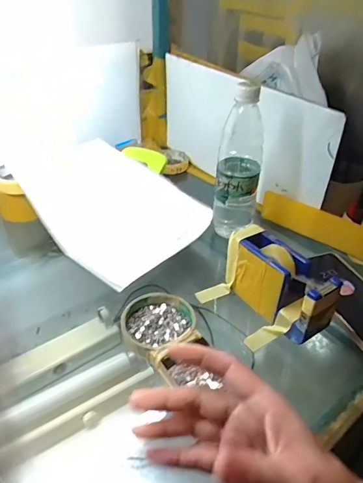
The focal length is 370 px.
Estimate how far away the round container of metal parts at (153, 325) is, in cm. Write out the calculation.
Edges: (122, 338), (190, 306)
Physical size: about 8.6 cm
Apparent size = sqrt((190 - 122)^2 + (338 - 306)^2) = 75 px
Depth = focal length * physical size / apparent size = 370 * 8.6 / 75 = 42.4 cm
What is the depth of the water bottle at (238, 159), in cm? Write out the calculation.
Edges: (249, 81), (228, 238)
Physical size: about 23.0 cm
Apparent size = sqrt((249 - 228)^2 + (238 - 81)^2) = 158 px
Depth = focal length * physical size / apparent size = 370 * 23.0 / 158 = 53.9 cm
